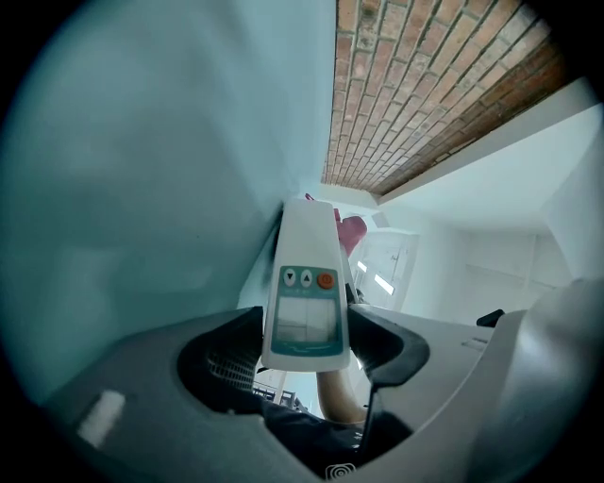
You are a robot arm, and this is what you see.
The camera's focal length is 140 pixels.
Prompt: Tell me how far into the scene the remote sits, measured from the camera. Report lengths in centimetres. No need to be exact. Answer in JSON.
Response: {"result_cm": 11}

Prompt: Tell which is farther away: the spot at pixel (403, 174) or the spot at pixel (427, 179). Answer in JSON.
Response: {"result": "spot at pixel (403, 174)"}

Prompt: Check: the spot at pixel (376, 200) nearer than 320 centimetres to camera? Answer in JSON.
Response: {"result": true}

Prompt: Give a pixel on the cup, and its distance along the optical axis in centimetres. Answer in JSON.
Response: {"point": null, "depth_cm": null}

